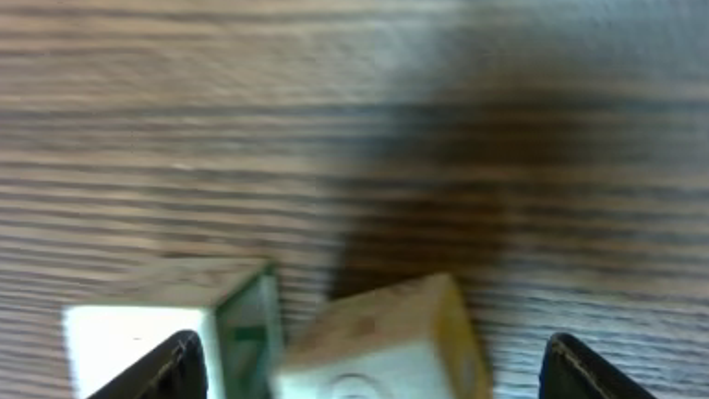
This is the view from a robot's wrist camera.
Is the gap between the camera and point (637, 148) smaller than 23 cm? Yes
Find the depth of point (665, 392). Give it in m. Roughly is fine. Looks like 0.12 m.
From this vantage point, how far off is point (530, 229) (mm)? Estimated at 120 mm.
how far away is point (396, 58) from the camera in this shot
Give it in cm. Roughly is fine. Estimated at 12 cm.
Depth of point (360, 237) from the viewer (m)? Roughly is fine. I'd estimate 0.13 m.
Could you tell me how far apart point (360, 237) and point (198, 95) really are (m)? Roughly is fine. Somewhere around 0.05 m.
